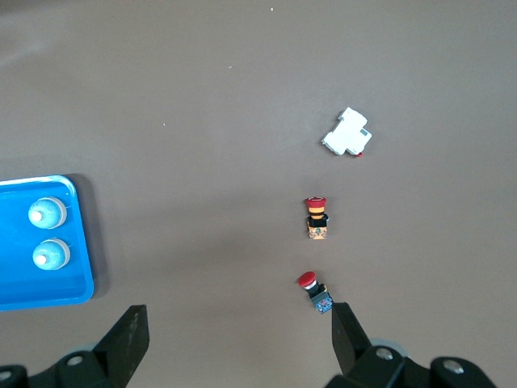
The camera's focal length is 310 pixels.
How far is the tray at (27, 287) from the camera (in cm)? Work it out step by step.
Physical size ≈ 26.3 cm
Edges: (35, 177), (47, 305)
Size in the image = √((47 - 35)² + (305 - 177)²) = 129 px
Depth = focal length × physical size / size in the image = 310 × 26.3 / 129 = 63.2 cm
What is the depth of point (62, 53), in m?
0.597
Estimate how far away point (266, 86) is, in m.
0.589
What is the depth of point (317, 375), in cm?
66.2
